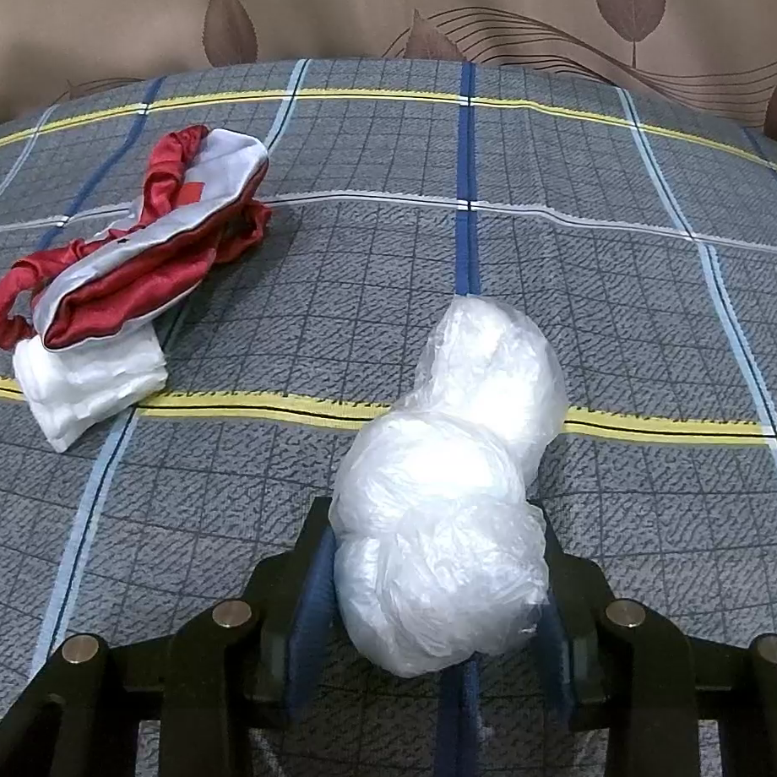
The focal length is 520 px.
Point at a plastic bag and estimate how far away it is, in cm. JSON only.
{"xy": [441, 570], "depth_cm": 8.4}
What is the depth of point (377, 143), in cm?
24.6
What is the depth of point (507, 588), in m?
0.082
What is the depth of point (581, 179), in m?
0.231
